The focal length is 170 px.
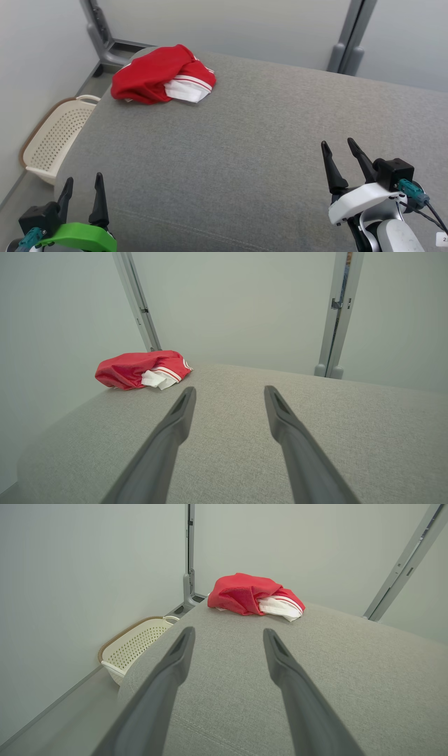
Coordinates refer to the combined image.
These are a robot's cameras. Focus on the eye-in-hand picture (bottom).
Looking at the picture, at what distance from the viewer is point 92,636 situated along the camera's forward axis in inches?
20.89

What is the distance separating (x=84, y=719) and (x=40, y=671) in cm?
18.1

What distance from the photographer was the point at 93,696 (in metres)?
0.53

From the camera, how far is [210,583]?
105.8cm

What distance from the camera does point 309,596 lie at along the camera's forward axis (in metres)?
0.88

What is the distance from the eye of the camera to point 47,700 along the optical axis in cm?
45.2

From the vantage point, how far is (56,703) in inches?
19.08

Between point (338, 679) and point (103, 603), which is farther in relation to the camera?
point (103, 603)

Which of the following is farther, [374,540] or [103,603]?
[374,540]

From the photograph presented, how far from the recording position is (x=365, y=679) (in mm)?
302

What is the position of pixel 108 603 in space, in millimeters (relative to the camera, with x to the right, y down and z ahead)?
(-379, -67, 550)

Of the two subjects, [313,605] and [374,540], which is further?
[374,540]

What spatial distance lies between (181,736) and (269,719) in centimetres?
13.2

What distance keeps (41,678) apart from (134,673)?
1.150 feet

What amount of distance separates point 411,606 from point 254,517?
0.82 metres

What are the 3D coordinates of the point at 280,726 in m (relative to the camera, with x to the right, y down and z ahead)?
(0.080, 0.145, 0.238)

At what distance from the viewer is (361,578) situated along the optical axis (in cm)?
75.1
